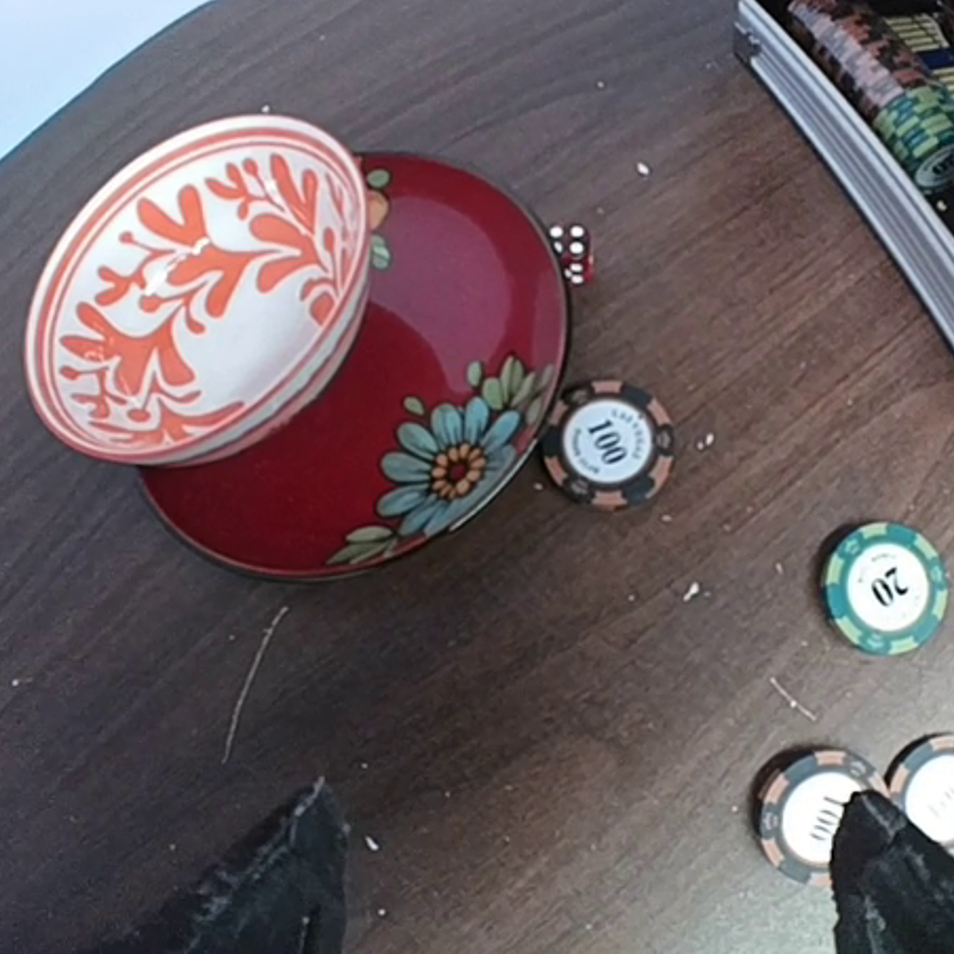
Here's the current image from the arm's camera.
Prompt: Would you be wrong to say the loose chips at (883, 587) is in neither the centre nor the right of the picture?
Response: yes

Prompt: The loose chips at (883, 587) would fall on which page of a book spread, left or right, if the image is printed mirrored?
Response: left

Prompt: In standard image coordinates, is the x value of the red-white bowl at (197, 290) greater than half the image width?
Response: no

